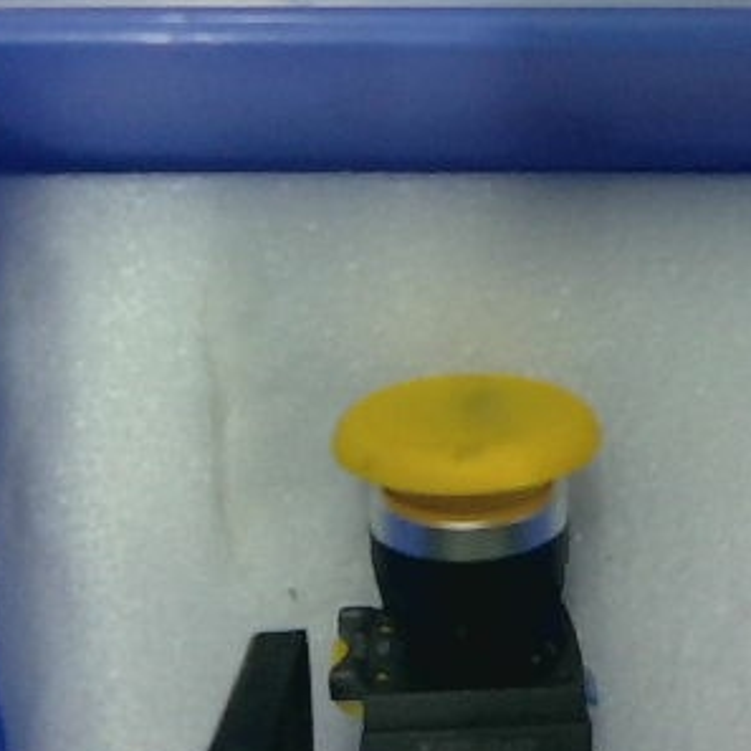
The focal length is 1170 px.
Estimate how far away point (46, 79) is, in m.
0.155
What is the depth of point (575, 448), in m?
0.166
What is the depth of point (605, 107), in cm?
16.5
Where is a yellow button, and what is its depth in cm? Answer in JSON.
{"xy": [453, 436], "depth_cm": 16.4}
